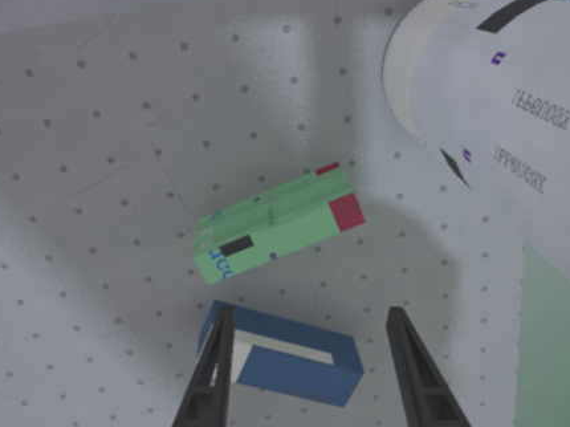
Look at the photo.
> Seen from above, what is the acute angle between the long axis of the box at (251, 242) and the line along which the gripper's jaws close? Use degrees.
23 deg.
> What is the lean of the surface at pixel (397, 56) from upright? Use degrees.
0 deg.
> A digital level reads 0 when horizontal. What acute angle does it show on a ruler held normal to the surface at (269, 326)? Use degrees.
0 deg.
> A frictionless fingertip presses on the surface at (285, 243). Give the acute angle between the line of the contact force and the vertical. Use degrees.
0 deg.
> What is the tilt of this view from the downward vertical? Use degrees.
27 deg.
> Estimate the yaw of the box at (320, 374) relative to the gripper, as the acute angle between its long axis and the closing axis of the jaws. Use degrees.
21 deg.
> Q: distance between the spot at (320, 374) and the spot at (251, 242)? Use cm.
6.9cm.
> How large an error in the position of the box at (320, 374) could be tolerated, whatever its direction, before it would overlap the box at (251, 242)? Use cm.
2.6cm.
